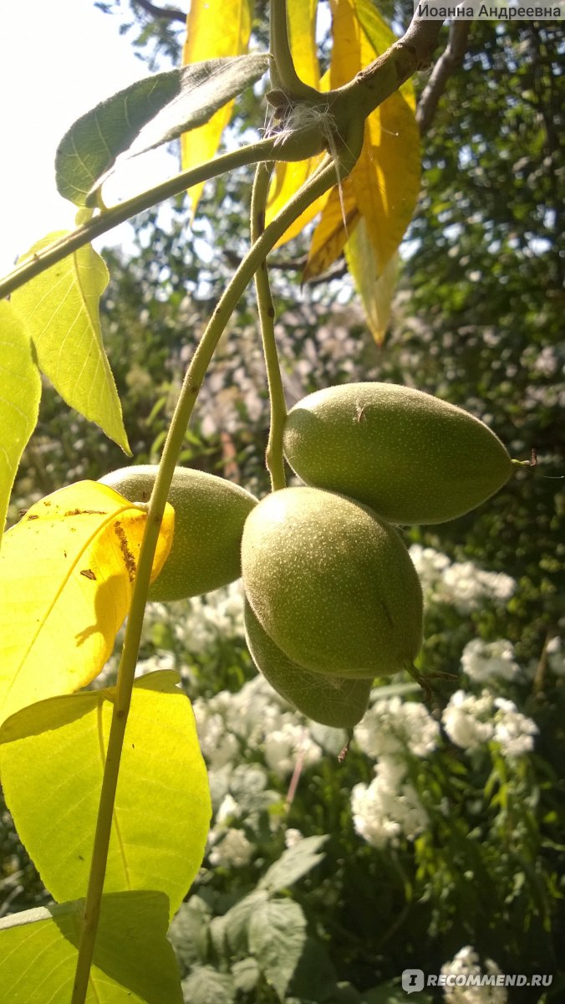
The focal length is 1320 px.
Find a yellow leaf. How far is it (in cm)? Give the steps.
Location: (388, 176)
Endpoints: (379, 272), (398, 91)
Apparent size = √((398 − 379)² + (272 − 91)²) = 182 px
True size ≈ 5.0 cm
Distance from the camera = focal length × true size ÷ apparent size = 1320 × 5.0 ÷ 182 = 36.3 cm
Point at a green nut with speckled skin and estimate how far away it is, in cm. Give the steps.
Location: (394, 452)
Endpoints: (286, 426), (509, 476)
Apparent size = √((509 − 286)² + (476 − 426)²) = 229 px
True size ≈ 5.2 cm
Distance from the camera = focal length × true size ÷ apparent size = 1320 × 5.2 ÷ 229 = 30.0 cm
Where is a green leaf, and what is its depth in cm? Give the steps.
Location: (73, 335)
Endpoints: (45, 237), (125, 452)
Apparent size = √((125 − 45)² + (452 − 237)²) = 229 px
True size ≈ 5.2 cm
Distance from the camera = focal length × true size ÷ apparent size = 1320 × 5.2 ÷ 229 = 30.0 cm
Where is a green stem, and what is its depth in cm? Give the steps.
Location: (269, 333)
Endpoints: (257, 165), (278, 487)
Apparent size = √((278 − 257)² + (487 − 165)²) = 323 px
True size ≈ 7.9 cm
Distance from the camera = focal length × true size ÷ apparent size = 1320 × 7.9 ÷ 323 = 32.3 cm
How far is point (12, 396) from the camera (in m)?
0.262
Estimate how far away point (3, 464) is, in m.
0.258
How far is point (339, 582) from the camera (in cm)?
27.3
